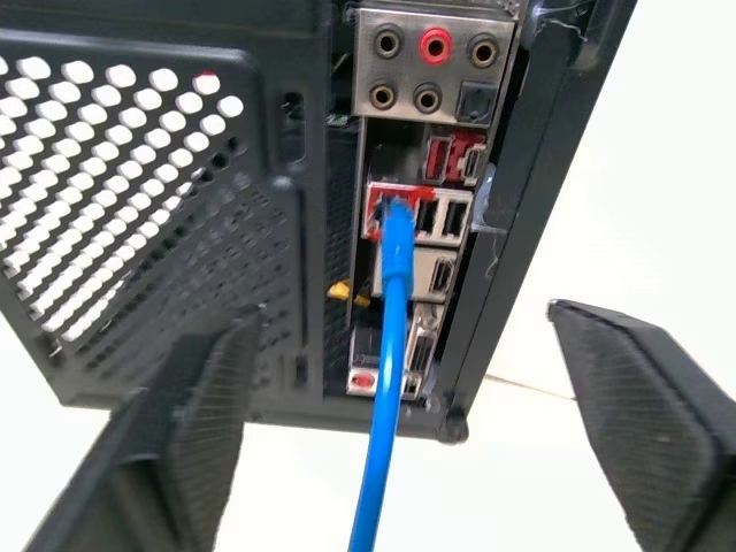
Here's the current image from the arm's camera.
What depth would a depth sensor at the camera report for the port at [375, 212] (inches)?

5.7

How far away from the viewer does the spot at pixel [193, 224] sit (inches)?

5.7

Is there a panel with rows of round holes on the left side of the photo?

Yes, a dark panel on the left has rows of round holes.

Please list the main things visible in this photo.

The photo shows a dark computer case, a panel of ports and audio jacks, a blue cable, and two dark gripper fingers.

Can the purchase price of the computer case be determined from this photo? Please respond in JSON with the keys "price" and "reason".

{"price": null, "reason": "The photo does not show what the computer case cost."}

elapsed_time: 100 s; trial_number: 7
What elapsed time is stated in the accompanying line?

100 s

